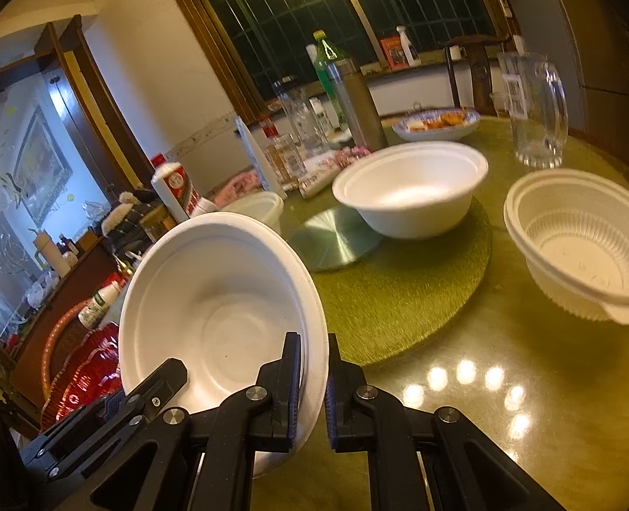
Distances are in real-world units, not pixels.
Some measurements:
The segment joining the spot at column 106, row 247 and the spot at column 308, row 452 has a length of 1522 millimetres.
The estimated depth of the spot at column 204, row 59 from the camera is 1268 millimetres.
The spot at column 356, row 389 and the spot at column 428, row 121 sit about 573 millimetres from each other.
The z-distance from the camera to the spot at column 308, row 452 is 149 millimetres.
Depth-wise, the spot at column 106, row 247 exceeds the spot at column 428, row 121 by 665 millimetres.
